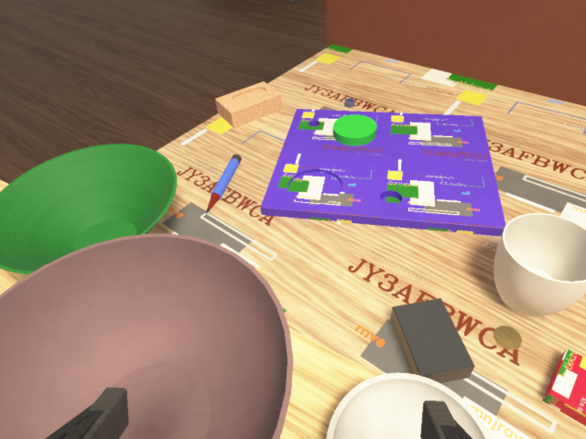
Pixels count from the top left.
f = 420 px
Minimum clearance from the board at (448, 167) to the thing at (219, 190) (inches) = 1.7
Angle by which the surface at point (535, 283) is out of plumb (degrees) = 1
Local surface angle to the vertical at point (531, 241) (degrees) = 8
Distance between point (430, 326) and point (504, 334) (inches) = 2.2
